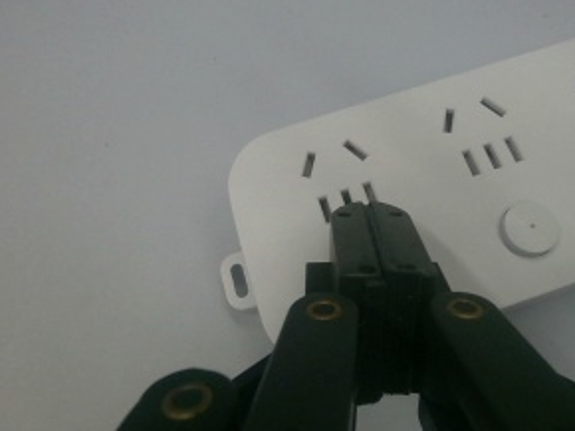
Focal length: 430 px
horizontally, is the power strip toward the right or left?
right
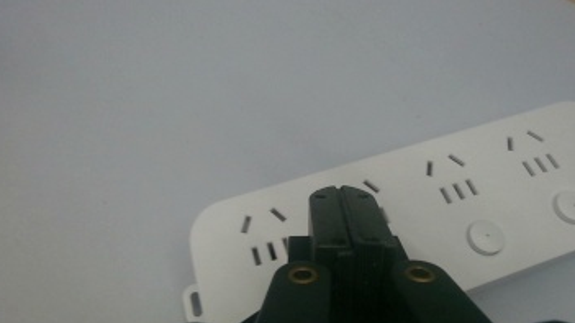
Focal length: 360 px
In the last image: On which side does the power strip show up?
right
